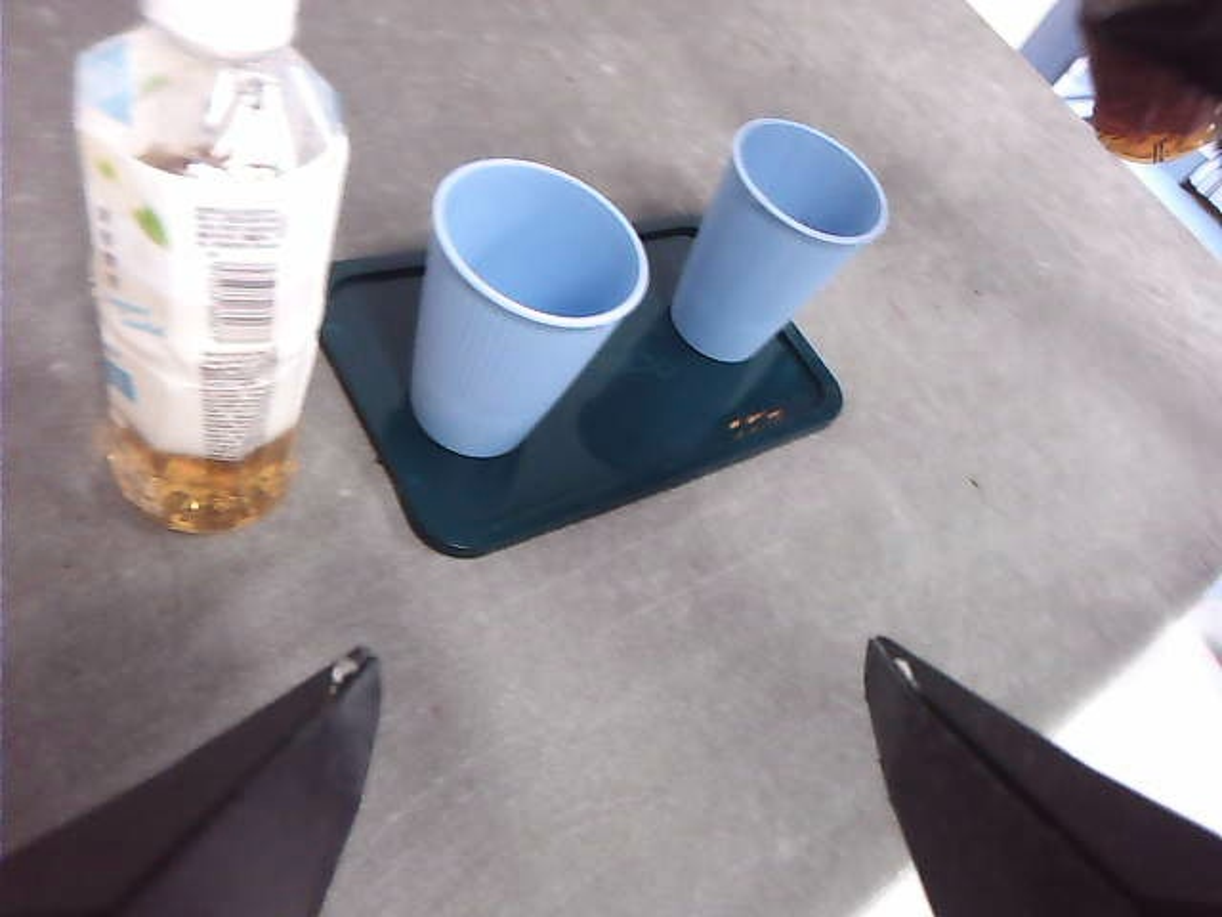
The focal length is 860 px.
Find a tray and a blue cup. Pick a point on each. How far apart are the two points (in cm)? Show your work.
Tray: pixel (655, 415), depth ≈ 44.7 cm
Blue cup: pixel (770, 253), depth ≈ 41.3 cm
Offset across the image ≈ 9.3 cm
Depth offset = 44.7 - 41.3 = 3.4 cm
Total distance = √(offset across the image² + depth offset²) = √(9.3² + 3.4²) = 9.9 cm
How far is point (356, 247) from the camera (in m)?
0.435
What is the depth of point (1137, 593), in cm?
52.1
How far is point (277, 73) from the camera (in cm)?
20.7
